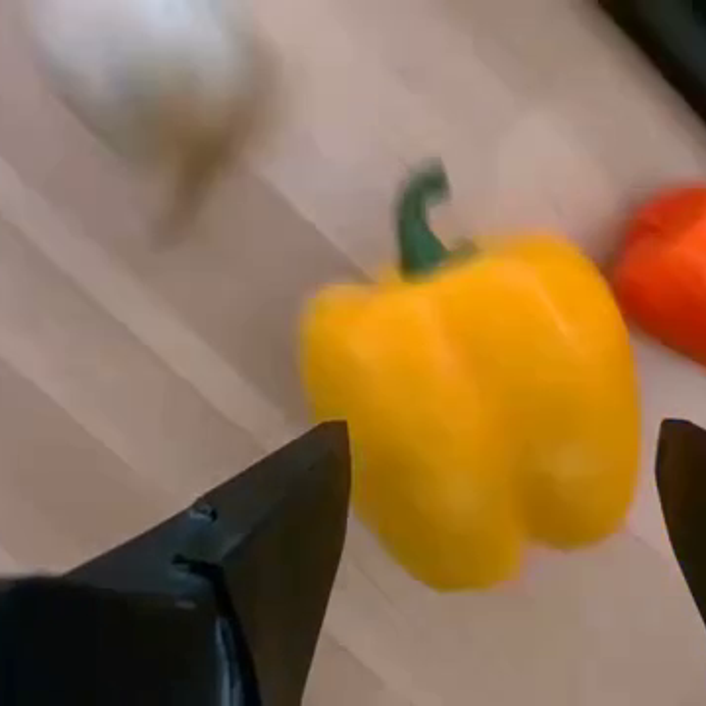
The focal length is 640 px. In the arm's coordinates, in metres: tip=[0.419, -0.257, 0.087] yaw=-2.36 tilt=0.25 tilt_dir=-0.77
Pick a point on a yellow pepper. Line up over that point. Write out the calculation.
Yellow pepper: pixel (483, 403)
Spot straight below the gripper: (493, 442)
Error right in the picture ≈ -0.001 m
Error up in the picture ≈ 0.008 m
Picture right, in the arm's axes = (cos(yaw), sin(yaw)) = (cos(-2.36), sin(-2.36)) = (-0.710, -0.704)
Picture up, in the arm's axes = (-sin(yaw), cos(yaw)) = (0.704, -0.710)
Move = error right × picture right + error up × picture up = -0.001 × (-0.710, -0.704) + 0.008 × (0.704, -0.710) = (0.006, -0.005) m
New position = tip + move = (0.419, -0.257) + (0.006, -0.005) = (0.425, -0.262) m
Length of the move = √(0.006² + (-0.005)²) = 0.008 m
Lined up to begin with (within 0.02 m)? 0.008 < 0.02, so yes
